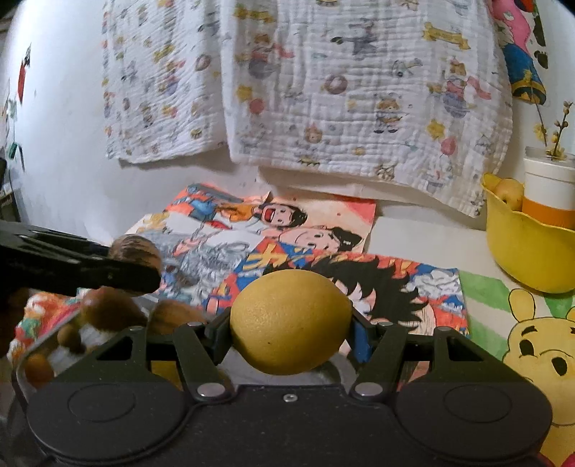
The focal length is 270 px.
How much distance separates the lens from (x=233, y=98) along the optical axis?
1.257 ft

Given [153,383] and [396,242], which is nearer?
[153,383]

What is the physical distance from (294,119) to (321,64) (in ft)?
0.337

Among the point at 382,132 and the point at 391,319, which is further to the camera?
the point at 382,132

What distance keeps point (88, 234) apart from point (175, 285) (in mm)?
1140

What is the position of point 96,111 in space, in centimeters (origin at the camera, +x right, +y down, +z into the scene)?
(-65.5, -45.7, 63.9)

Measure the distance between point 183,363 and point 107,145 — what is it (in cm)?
87.0

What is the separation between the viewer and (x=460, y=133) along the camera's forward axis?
0.991ft

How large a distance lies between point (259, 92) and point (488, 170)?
37.5cm

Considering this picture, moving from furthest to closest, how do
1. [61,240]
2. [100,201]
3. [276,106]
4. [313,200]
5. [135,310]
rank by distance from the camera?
[100,201] → [313,200] → [276,106] → [135,310] → [61,240]

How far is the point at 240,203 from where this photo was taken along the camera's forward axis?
51.3cm

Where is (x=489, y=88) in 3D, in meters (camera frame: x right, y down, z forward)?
(0.271, -0.218, 0.243)

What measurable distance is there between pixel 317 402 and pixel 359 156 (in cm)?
39.8

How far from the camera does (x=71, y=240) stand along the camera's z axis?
0.178 metres

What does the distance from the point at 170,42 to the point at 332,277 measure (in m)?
0.602

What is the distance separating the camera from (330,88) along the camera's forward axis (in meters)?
0.359

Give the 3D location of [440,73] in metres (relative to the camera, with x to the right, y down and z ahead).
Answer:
(0.209, -0.243, 0.274)

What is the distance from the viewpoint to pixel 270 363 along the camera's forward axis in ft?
0.341

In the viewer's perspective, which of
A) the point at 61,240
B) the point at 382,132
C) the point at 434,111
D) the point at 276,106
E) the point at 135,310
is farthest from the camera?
the point at 276,106

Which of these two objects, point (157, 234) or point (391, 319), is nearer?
point (391, 319)

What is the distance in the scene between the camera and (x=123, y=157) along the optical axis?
64.7cm

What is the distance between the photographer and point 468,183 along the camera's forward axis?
1.084 ft

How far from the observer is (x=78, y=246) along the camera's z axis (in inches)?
7.23
